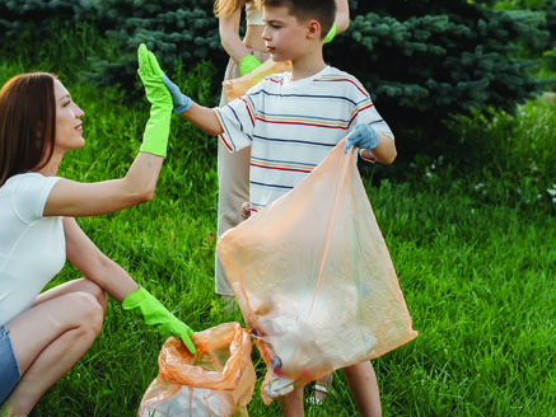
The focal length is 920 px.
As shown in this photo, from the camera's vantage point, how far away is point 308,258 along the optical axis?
9.17 feet

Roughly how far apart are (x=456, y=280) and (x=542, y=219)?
155 centimetres

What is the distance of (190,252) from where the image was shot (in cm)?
460

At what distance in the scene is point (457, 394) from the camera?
347 cm

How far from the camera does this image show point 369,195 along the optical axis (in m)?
5.76

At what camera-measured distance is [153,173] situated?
9.05 feet

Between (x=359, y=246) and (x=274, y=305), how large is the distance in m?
0.32

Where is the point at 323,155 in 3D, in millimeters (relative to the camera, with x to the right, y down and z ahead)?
(148, -173, 3003)

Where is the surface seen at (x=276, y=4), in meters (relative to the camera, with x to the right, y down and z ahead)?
(0.00, -0.66, 2.92)

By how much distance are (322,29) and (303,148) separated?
1.30 ft

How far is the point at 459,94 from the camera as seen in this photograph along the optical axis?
631 cm

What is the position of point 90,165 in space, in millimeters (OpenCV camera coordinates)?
(-1170, -265, 5654)

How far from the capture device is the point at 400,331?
2878 mm

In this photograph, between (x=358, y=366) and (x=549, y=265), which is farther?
(x=549, y=265)

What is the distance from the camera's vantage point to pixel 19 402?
109 inches

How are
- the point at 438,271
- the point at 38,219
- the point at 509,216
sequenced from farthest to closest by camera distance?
the point at 509,216, the point at 438,271, the point at 38,219

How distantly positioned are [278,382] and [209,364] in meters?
0.40

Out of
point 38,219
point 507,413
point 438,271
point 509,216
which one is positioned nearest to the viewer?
point 38,219

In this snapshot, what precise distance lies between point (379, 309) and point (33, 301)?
1088mm

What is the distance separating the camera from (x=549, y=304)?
14.6 feet

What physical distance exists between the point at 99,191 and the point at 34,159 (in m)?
0.27

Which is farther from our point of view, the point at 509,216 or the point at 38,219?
the point at 509,216

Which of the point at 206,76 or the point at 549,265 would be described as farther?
the point at 206,76
